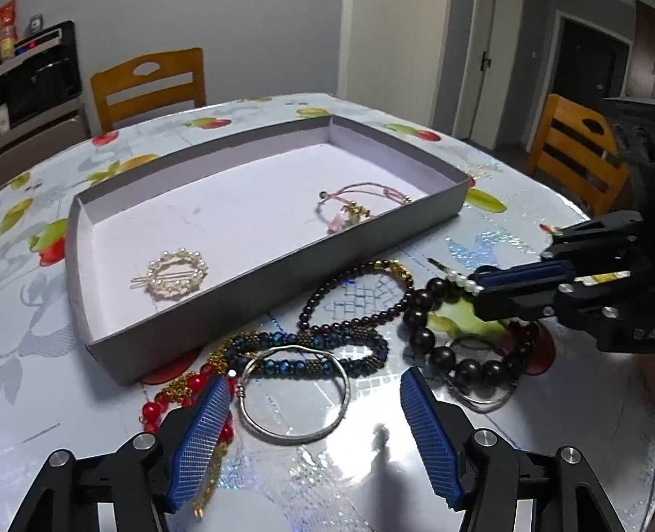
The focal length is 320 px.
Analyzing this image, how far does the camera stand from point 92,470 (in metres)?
0.06

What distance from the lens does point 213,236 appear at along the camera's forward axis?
0.723 ft

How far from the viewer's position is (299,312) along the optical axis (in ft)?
0.57

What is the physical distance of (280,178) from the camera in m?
0.29

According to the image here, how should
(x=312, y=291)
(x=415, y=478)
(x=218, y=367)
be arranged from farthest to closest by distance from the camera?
(x=312, y=291)
(x=218, y=367)
(x=415, y=478)

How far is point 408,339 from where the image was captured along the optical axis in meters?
0.16

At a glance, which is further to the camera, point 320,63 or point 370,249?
point 320,63

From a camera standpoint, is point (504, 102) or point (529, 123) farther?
point (529, 123)

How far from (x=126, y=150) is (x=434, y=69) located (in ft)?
7.26

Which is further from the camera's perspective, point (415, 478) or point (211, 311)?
point (211, 311)

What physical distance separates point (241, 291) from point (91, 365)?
0.10 meters

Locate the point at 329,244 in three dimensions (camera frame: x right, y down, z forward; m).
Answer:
(0.001, -0.011, 0.168)

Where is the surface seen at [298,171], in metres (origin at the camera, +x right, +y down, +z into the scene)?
(-0.028, -0.092, 0.302)

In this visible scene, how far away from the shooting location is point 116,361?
4.58 inches

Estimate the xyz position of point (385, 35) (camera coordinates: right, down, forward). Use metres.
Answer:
(0.369, -1.448, 1.577)

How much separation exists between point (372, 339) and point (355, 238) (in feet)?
0.19

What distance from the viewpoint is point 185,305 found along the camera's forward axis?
128 millimetres

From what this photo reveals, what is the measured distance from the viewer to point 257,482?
0.10 meters

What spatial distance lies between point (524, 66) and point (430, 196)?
12.121 feet

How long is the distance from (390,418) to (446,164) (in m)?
0.22

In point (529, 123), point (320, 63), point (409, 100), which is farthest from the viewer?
point (529, 123)

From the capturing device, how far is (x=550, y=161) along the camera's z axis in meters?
0.95

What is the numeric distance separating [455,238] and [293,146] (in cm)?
20.4
